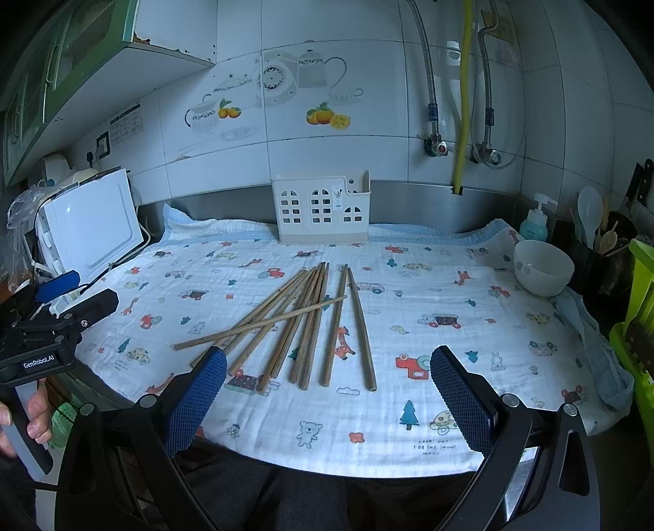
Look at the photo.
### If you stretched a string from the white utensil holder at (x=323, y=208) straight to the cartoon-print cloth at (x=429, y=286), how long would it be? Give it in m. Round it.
About 0.25 meters apart.

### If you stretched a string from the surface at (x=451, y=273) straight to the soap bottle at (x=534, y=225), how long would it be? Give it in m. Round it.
They're about 0.23 meters apart.

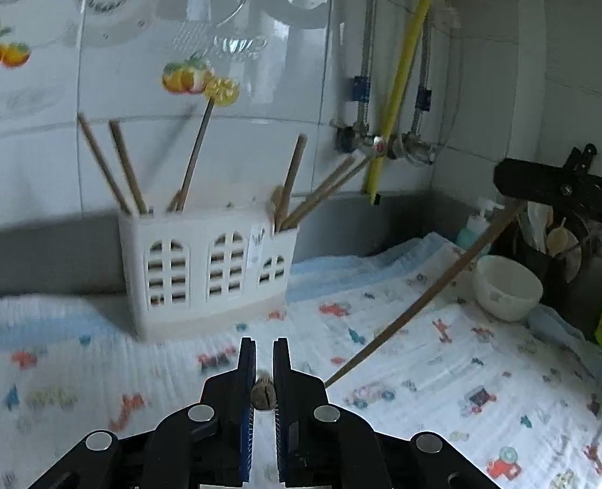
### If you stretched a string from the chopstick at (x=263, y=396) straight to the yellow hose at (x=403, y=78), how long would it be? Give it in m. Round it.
About 0.51 meters apart.

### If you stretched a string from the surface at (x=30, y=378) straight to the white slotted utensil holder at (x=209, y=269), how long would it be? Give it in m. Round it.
They're about 0.22 meters apart.

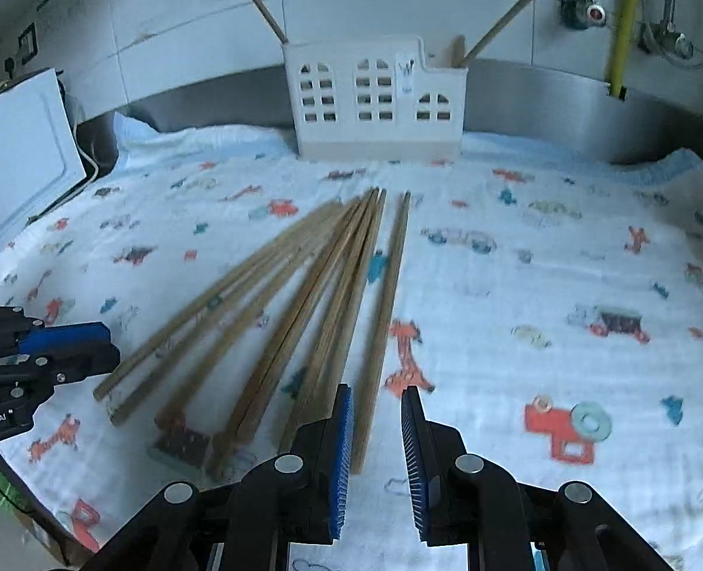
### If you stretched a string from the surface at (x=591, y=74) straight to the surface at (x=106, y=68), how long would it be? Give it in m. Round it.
About 0.79 meters apart.

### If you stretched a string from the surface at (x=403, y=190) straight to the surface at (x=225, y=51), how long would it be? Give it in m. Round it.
They're about 0.37 meters apart.

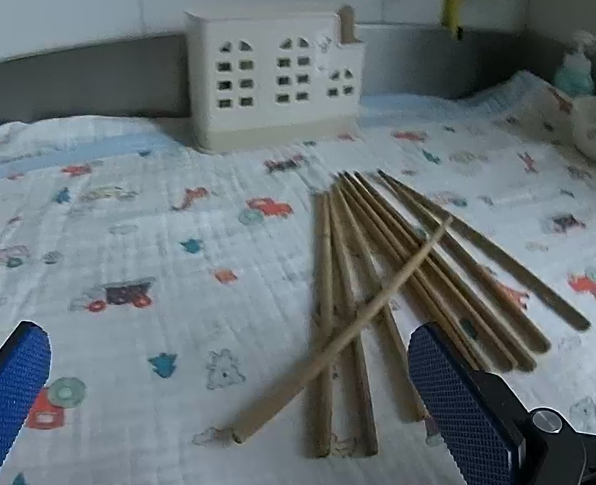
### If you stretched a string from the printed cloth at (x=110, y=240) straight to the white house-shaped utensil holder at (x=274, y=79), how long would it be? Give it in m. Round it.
About 0.23 meters apart.

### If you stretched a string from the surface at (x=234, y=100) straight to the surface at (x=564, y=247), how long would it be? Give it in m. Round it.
They're about 0.34 meters apart.

